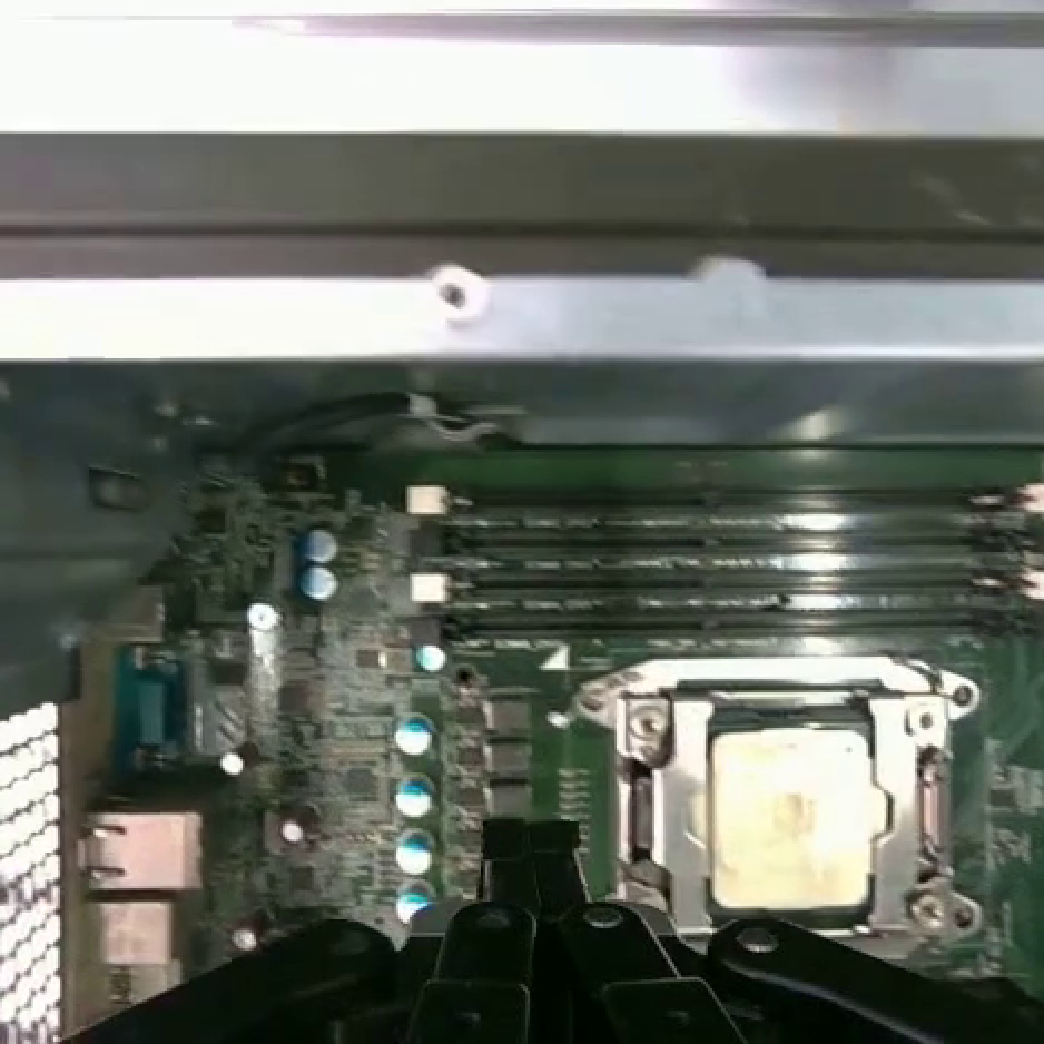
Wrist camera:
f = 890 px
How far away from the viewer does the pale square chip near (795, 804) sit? approximately 21.3 centimetres
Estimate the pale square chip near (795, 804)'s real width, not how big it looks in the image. approximately 4.3 centimetres
